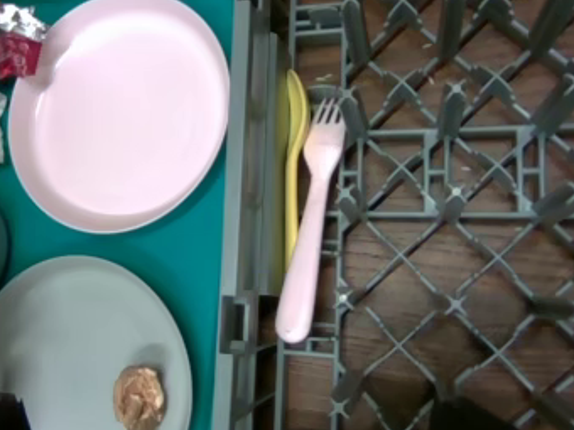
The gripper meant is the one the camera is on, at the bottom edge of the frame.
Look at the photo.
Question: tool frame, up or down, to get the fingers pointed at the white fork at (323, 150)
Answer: down

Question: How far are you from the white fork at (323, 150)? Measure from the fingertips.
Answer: 264 mm

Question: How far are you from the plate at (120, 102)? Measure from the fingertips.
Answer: 365 mm

